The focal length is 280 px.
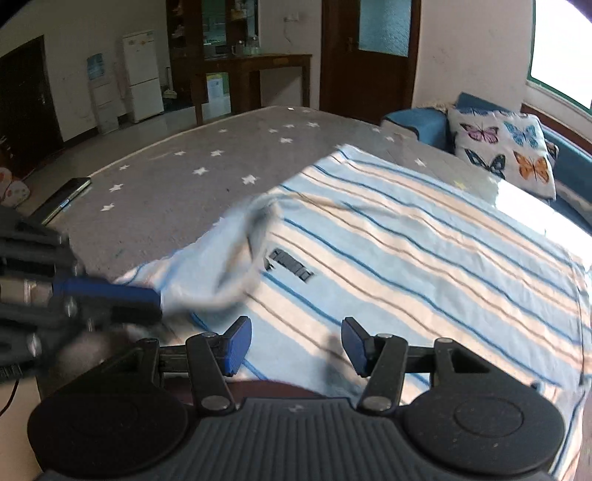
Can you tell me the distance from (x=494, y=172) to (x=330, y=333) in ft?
4.43

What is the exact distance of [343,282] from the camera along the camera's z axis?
23.3cm

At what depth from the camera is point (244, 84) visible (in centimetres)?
169.9

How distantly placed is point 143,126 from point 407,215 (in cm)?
400.1

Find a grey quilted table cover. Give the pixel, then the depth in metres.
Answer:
(207, 177), 0.372 metres

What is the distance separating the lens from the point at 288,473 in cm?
3.9

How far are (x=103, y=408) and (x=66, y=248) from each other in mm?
130

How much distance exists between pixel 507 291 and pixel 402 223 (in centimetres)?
14.1

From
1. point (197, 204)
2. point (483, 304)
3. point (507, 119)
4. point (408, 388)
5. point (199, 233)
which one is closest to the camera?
point (408, 388)

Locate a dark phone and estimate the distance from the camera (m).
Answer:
[61,202], 0.334 m

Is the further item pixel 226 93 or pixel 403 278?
pixel 226 93

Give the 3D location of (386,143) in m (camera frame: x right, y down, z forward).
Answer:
(0.174, -0.218, 0.475)

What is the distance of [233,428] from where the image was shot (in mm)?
50

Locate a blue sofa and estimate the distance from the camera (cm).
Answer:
(417, 120), 110.4 cm

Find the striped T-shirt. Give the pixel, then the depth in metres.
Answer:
[426,236], 0.278 metres

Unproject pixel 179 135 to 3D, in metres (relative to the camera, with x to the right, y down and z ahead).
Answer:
(-0.256, -0.270, 0.531)

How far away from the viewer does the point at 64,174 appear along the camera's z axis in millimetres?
2254

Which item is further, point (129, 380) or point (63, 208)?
point (63, 208)

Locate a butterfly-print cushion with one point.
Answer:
[506,147]

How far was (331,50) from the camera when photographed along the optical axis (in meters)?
1.85

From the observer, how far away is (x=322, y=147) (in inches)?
17.60

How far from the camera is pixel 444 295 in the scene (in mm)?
219
